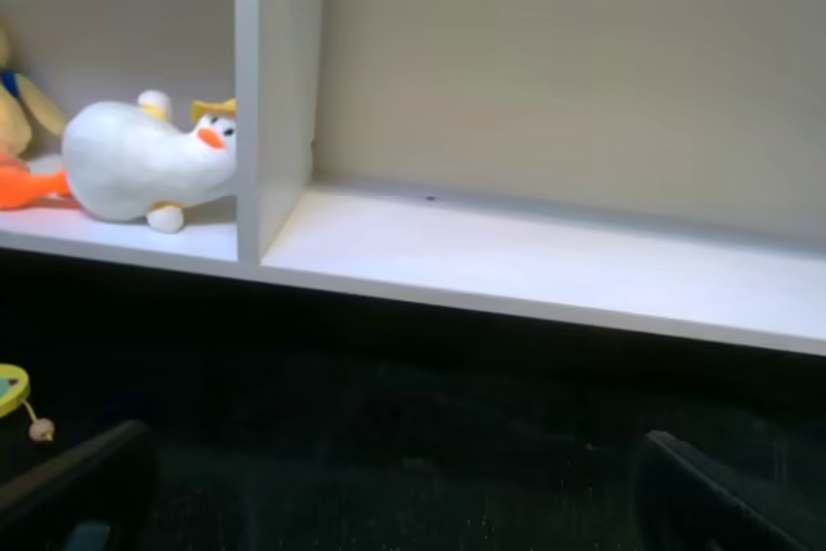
(1) Is the soft white plush duck at pixel 144,169 inside a full-height crop that spans from the image's left edge to the gripper?
Solution: Yes.
(2) Is the gripper's right side, from the camera's view, the side facing the soft white plush duck at pixel 144,169?
Solution: No.
